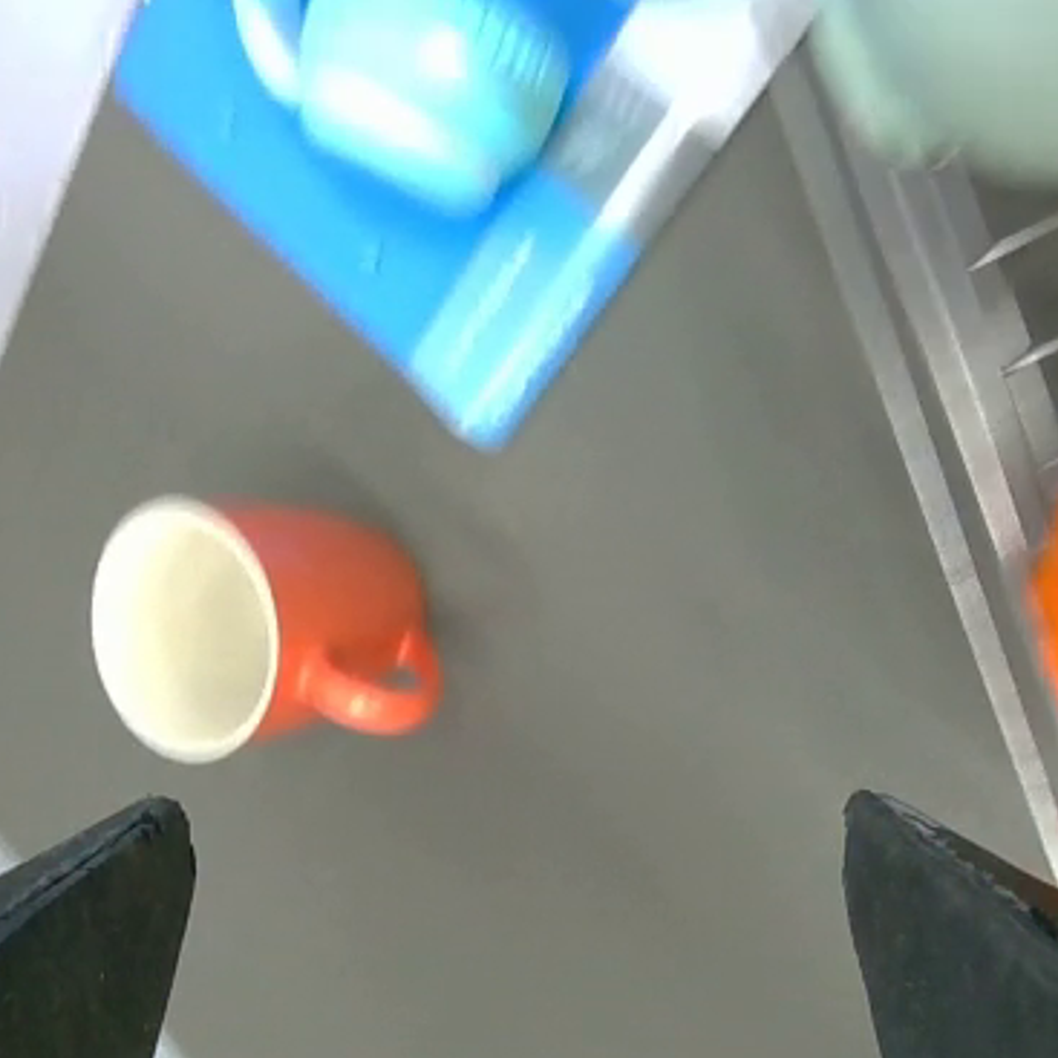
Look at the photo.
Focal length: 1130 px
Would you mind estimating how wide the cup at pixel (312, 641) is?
around 7.6cm
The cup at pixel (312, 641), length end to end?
around 12.0cm
